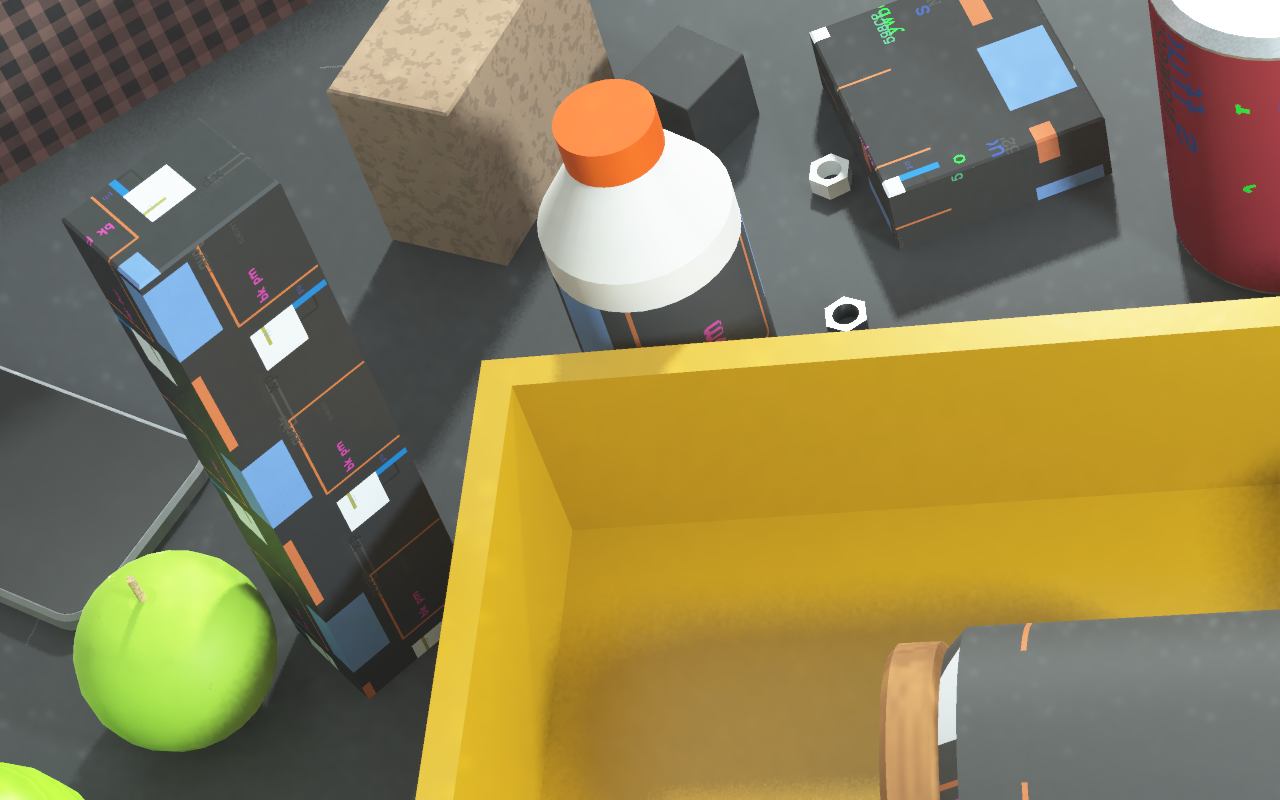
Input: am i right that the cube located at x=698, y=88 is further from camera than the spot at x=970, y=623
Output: yes
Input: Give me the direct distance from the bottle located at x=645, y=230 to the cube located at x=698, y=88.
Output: 14.3 centimeters
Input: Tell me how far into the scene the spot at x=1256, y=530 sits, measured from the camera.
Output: 79.8 centimeters
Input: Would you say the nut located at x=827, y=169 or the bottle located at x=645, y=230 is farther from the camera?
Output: the nut
